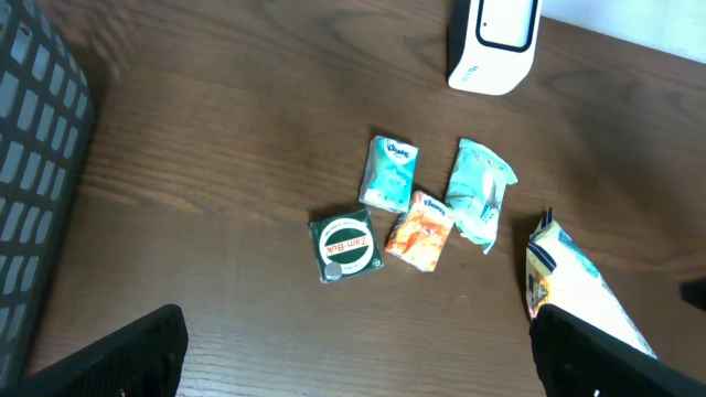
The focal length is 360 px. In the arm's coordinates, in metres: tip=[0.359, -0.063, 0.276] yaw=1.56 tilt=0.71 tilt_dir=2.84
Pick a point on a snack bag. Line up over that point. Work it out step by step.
Snack bag: at (423, 229)
Where the gripper would land: (286, 291)
Gap right in the image ≈ 0.135 m
Gap up in the image ≈ 0.064 m
Image right, in the arm's axes = (cos(yaw), sin(yaw)) = (cos(1.56), sin(1.56)) = (0.011, 1.000)
Image up, in the arm's axes = (-sin(yaw), cos(yaw)) = (-1.000, 0.011)
Move = gap right * image right + gap up * image up = 0.135 * (0.011, 1.000) + 0.064 * (-1.000, 0.011) = (-0.063, 0.136) m
Target = tip + move = (0.359, -0.063) + (-0.063, 0.136) = (0.296, 0.073) m
Length of the move = sqrt((-0.063)^2 + 0.136^2) = 0.150 m
Lined up already (within 0.02 m)? 0.150 >= 0.02, so no
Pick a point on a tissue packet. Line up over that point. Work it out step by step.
Tissue packet: at (481, 175)
Where the gripper would land: (286, 291)
Gap right in the image ≈ 0.206 m
Gap up in the image ≈ 0.127 m
Image right, in the arm's axes = (cos(yaw), sin(yaw)) = (cos(1.56), sin(1.56)) = (0.011, 1.000)
Image up, in the arm's axes = (-sin(yaw), cos(yaw)) = (-1.000, 0.011)
Move = gap right * image right + gap up * image up = 0.206 * (0.011, 1.000) + 0.127 * (-1.000, 0.011) = (-0.125, 0.207) m
Target = tip + move = (0.359, -0.063) + (-0.125, 0.207) = (0.234, 0.144) m
Length of the move = sqrt((-0.125)^2 + 0.207^2) = 0.242 m
Lined up already (within 0.02 m)? 0.242 >= 0.02, so no
